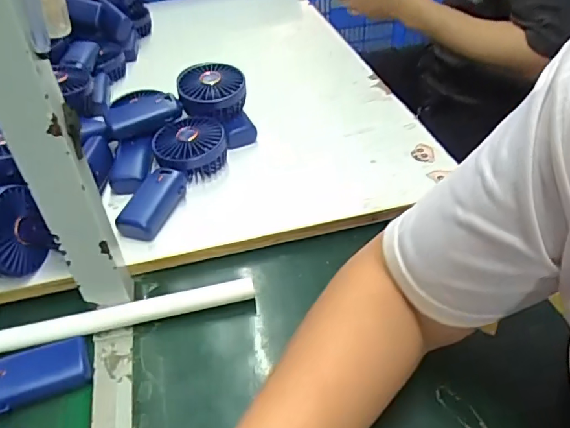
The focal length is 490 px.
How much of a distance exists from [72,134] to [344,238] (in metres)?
0.30

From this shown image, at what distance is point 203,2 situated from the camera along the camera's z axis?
3.531ft

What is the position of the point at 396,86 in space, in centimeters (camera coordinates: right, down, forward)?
(22.4, -25.7, 100.4)

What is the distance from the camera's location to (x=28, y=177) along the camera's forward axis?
34.3cm

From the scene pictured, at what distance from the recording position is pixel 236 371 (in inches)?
16.73

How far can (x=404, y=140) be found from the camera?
0.63 meters

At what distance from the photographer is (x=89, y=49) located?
72.5 cm

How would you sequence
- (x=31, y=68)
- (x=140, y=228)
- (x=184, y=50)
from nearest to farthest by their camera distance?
(x=31, y=68), (x=140, y=228), (x=184, y=50)

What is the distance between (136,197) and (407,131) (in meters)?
0.35

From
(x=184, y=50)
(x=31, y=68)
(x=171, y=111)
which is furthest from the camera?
(x=184, y=50)

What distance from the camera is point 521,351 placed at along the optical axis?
1.366 feet

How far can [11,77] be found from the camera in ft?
0.97

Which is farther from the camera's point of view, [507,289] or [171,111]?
[171,111]

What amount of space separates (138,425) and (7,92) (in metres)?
0.26

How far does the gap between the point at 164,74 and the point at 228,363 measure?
917 mm

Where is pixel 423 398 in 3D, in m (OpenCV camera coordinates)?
(0.112, 0.149, 0.402)

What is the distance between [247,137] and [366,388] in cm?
38.3

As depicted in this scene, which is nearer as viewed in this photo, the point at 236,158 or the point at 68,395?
the point at 68,395

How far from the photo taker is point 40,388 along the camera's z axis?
0.40 m

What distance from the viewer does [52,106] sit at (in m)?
0.32

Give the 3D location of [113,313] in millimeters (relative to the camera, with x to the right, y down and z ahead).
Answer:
(-158, 91, 446)

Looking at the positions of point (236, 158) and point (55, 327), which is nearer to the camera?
point (55, 327)

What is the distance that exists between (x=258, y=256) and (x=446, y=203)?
246mm
